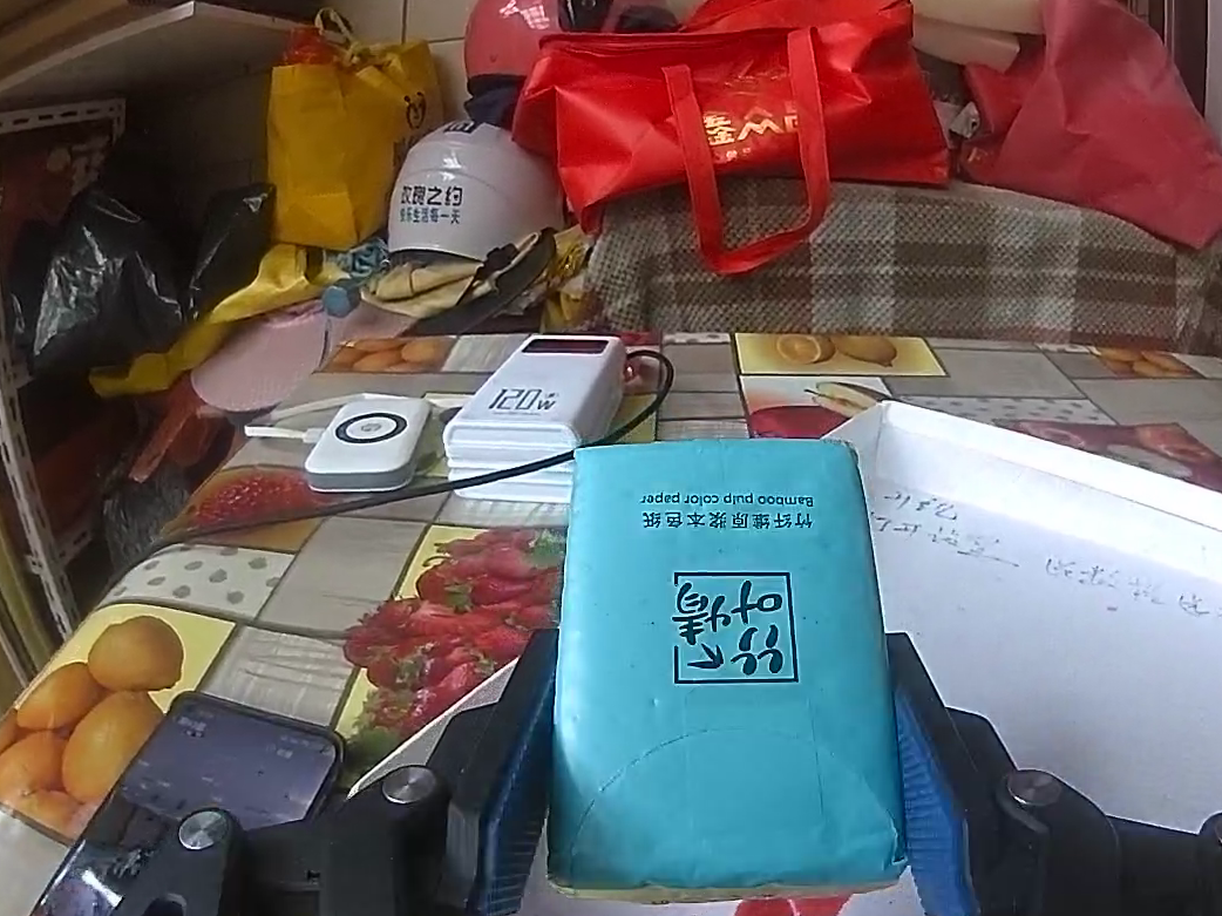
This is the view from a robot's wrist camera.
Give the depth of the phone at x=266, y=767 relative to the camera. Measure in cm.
Around 17.0 cm.
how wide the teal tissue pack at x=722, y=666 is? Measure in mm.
Around 46 mm.
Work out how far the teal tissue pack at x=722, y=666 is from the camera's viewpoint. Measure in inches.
Around 3.8 in.
